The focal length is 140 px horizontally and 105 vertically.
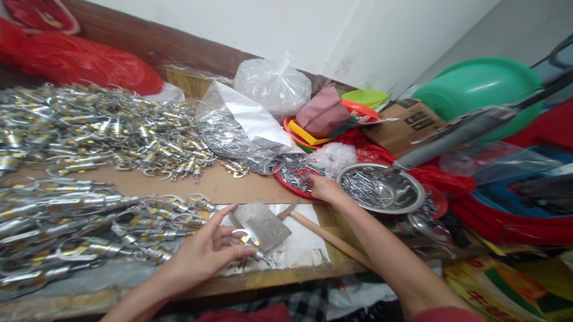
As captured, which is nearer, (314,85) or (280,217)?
(280,217)

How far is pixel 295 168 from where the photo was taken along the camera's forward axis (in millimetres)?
476

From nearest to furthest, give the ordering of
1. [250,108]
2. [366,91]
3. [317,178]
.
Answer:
[317,178]
[250,108]
[366,91]

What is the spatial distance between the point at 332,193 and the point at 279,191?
0.134m

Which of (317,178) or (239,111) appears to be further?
(239,111)

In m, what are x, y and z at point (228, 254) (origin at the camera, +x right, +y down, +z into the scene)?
(-0.065, 0.157, 0.181)

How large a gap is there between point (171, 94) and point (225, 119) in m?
0.370

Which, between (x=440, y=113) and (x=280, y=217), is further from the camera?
(x=440, y=113)

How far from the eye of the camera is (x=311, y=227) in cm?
32.0

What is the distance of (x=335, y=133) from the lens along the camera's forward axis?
45.7 cm

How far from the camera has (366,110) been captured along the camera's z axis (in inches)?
17.93

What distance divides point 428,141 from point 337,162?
9.64 inches

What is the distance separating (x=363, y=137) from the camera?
54.4 centimetres

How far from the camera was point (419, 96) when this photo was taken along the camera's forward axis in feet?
1.546

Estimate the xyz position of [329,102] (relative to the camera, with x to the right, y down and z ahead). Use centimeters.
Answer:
(14.2, -22.9, 40.4)

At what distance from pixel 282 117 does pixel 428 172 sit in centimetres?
55.8

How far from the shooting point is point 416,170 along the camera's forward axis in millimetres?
475

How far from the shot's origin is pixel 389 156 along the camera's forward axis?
1.634 feet

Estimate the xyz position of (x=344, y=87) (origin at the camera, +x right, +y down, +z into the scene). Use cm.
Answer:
(27.4, -41.8, 59.5)

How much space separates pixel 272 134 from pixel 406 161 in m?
0.322

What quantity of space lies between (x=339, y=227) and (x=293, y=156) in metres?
0.299

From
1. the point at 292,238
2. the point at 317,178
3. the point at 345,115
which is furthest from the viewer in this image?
the point at 345,115

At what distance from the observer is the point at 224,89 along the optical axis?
38.3cm
